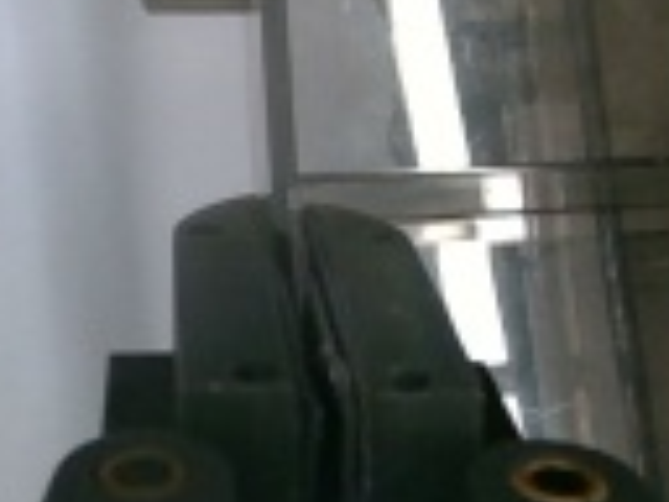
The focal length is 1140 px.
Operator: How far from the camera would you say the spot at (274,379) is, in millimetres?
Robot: 82
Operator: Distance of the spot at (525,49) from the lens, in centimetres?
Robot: 19.5
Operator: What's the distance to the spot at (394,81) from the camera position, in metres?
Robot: 0.193
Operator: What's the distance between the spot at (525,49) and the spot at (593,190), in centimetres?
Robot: 2.6
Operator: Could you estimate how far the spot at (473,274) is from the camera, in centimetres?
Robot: 18.9
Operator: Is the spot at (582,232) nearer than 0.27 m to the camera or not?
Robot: Yep
